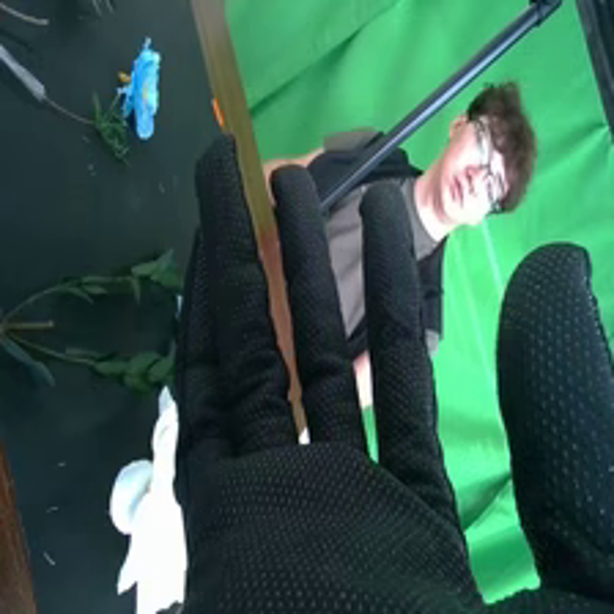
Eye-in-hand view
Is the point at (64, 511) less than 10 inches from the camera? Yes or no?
yes
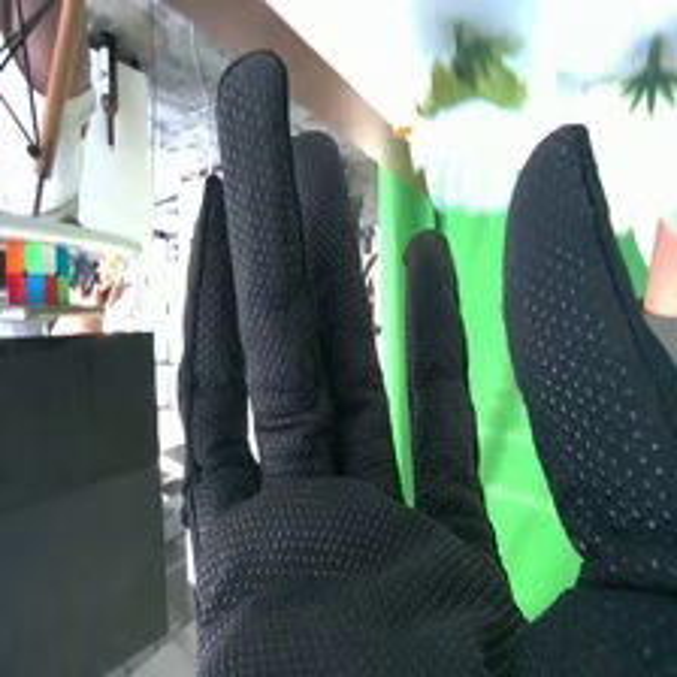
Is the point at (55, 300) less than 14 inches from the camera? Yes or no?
no
